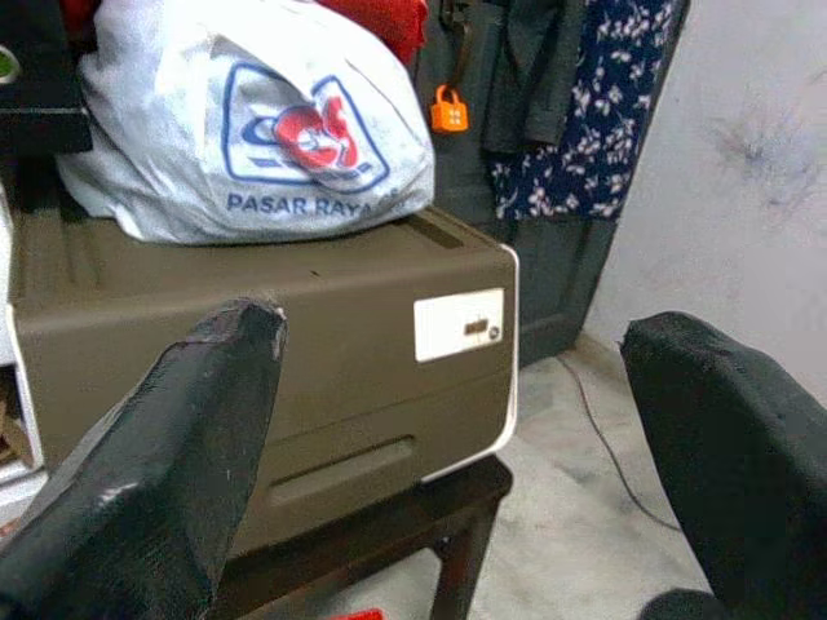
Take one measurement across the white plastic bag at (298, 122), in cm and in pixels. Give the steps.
Actual size ≈ 28.9 cm
Edge pixels: (92, 122), (425, 122)
Size in pixels = 425 - 92 = 333 px
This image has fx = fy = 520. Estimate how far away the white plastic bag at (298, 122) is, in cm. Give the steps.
Distance from the camera = focal length · actual size / size in pixels = 520 · 28.9 / 333 = 45.1 cm
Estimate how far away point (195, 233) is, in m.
0.430
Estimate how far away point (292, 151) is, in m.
0.433
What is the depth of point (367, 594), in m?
0.886
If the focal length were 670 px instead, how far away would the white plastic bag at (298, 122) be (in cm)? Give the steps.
Distance from the camera = focal length · actual size / size in pixels = 670 · 28.9 / 333 = 58.1 cm
